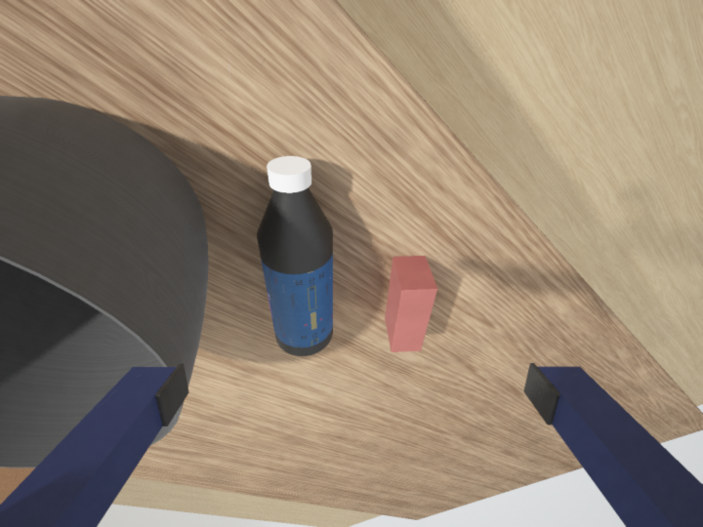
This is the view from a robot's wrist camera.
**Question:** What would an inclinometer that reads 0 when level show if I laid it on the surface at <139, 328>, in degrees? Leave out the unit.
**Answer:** 90

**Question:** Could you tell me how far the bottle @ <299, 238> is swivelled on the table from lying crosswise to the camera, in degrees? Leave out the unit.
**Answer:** 88

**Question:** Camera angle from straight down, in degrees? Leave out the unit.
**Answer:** 41

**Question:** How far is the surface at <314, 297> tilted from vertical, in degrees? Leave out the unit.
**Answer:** 62

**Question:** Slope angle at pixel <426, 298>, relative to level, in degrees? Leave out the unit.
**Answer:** 0

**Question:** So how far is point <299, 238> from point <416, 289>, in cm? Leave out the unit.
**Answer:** 12

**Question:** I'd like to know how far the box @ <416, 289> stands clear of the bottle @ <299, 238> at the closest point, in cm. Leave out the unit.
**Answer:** 6

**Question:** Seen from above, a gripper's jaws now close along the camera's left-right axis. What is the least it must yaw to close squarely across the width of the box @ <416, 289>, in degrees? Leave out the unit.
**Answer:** 6

